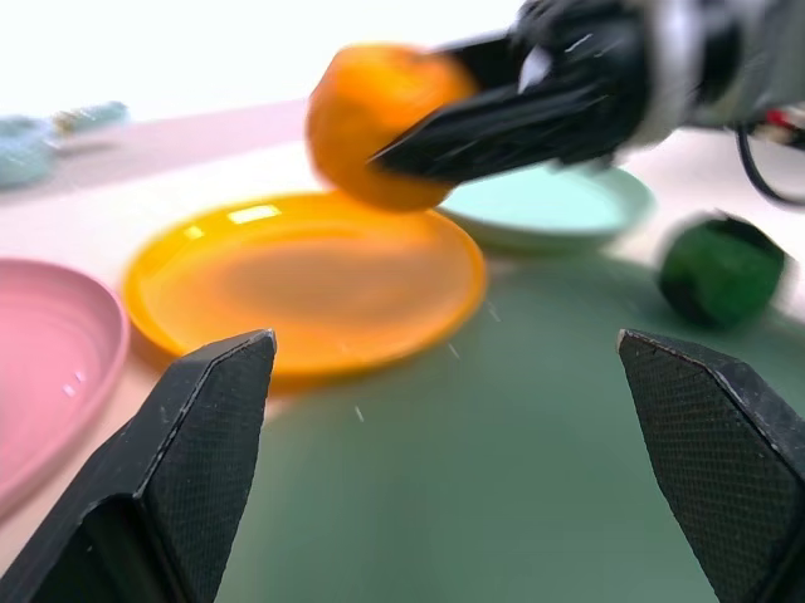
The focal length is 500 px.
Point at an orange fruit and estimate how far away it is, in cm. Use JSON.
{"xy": [375, 88], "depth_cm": 17.0}
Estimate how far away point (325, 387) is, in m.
0.215
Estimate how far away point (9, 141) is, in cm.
42.4
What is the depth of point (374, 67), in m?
0.173
